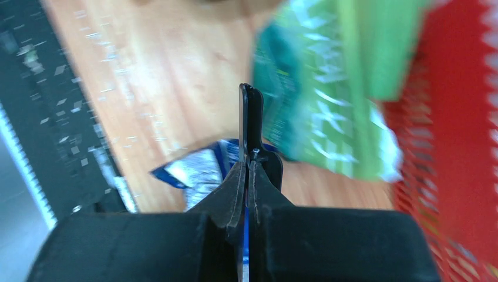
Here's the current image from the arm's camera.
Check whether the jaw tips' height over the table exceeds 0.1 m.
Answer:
Yes.
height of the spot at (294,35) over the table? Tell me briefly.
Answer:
Measured up from the table, the spot at (294,35) is at 0.157 m.
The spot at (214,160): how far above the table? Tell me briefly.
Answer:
Relative to the table, the height of the spot at (214,160) is 0.073 m.
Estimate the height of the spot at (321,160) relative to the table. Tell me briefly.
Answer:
The spot at (321,160) is 0.160 m above the table.
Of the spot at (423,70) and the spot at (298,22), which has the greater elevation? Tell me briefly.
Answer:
Of the spot at (423,70) and the spot at (298,22), the spot at (298,22) is higher.
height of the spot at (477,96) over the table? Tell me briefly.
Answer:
Relative to the table, the height of the spot at (477,96) is 0.179 m.
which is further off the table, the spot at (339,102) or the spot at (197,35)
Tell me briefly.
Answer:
The one that's higher is the spot at (339,102).
